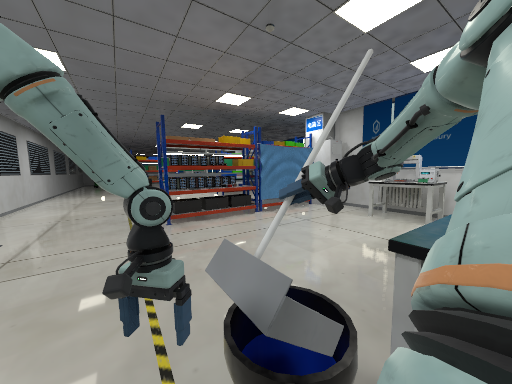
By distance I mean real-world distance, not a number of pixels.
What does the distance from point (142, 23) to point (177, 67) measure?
3.106 ft

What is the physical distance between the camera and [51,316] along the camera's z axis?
4.802ft

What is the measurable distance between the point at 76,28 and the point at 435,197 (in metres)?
6.203

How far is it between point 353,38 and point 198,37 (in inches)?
74.25

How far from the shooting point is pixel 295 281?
6.137 ft

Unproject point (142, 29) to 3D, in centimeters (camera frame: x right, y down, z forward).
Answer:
(-127.1, -182.0, 231.8)

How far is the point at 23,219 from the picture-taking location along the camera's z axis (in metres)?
4.713

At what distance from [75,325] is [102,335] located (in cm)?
26.1

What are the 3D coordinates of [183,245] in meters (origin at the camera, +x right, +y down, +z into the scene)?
(-0.997, 0.736, 2.847)

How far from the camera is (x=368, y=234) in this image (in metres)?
3.188

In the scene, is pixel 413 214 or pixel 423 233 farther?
pixel 413 214

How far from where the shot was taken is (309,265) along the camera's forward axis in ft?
7.156

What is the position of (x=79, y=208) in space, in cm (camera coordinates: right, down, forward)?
(-520.8, 48.7, 610.7)

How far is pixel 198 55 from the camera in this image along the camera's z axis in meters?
2.852

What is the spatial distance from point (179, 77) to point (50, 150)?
973.4 cm

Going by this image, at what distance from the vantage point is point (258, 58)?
9.693ft

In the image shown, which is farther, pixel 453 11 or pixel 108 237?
pixel 108 237

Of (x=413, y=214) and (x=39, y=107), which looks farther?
(x=413, y=214)

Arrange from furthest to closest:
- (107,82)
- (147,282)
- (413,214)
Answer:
(413,214)
(107,82)
(147,282)

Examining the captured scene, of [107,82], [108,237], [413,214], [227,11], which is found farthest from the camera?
[413,214]

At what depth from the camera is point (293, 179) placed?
223.02 inches

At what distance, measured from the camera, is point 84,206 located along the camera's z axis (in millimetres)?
6472

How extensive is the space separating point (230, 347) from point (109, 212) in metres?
6.113
